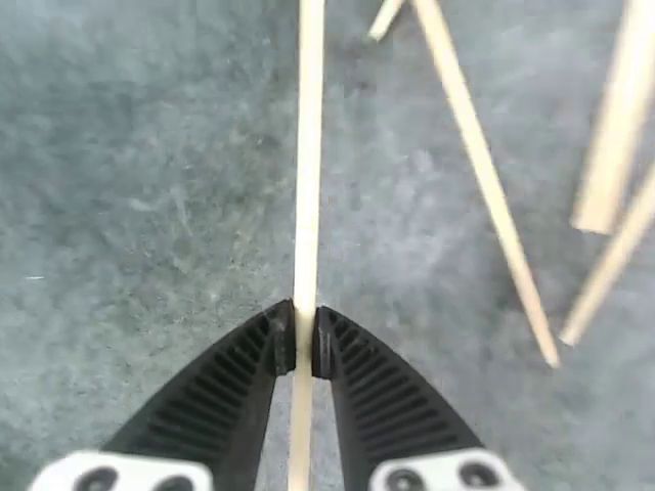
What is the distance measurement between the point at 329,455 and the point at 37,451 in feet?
0.399

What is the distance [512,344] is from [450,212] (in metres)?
0.063

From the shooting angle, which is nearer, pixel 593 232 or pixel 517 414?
pixel 593 232

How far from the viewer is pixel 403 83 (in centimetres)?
15.5

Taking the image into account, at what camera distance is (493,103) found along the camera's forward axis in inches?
6.25

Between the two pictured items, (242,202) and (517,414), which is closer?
(242,202)

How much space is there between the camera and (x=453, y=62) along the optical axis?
15.3 cm

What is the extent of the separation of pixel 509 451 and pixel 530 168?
0.125 meters

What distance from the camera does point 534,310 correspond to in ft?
0.601

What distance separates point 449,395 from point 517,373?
0.029 meters

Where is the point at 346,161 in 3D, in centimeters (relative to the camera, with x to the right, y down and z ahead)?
(0.3, -3.0, 16.2)

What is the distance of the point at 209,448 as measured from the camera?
0.083 m

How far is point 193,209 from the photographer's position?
0.539 ft

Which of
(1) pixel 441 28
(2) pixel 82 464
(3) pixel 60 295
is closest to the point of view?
(2) pixel 82 464

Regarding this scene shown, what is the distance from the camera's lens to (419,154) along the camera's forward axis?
0.163m

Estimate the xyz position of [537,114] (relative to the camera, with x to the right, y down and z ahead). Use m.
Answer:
(0.069, -0.046, 0.161)

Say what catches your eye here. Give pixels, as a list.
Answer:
- thin wooden chopstick (309, 153)

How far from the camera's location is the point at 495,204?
0.170 m
